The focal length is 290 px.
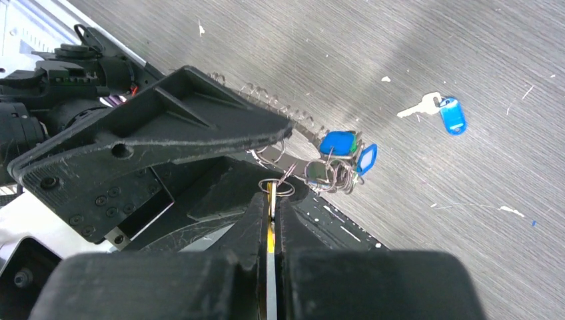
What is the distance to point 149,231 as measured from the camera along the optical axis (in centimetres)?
17.5

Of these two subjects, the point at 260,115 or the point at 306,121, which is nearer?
the point at 260,115

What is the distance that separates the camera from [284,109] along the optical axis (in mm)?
429

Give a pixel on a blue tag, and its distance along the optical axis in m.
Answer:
[444, 111], 0.355 m

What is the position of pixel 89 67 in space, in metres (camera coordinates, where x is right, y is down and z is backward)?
(-0.262, -0.134, -0.395)

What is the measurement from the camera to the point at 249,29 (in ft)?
1.344

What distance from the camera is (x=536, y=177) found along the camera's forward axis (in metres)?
0.347

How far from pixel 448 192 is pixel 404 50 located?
0.196 metres

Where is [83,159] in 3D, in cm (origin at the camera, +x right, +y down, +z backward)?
(-8.8, -0.2, -12.8)

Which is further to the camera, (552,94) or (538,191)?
(538,191)

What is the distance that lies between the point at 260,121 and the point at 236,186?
0.057 m

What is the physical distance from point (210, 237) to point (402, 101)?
0.305 meters

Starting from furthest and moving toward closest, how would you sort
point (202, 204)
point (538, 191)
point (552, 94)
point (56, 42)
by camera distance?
point (56, 42) → point (538, 191) → point (552, 94) → point (202, 204)

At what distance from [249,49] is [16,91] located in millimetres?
278

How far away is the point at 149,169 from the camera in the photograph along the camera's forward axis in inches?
6.72

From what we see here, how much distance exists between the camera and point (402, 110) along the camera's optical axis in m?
0.374

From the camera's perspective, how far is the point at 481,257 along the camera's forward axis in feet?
1.307

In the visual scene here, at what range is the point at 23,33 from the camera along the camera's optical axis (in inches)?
21.99
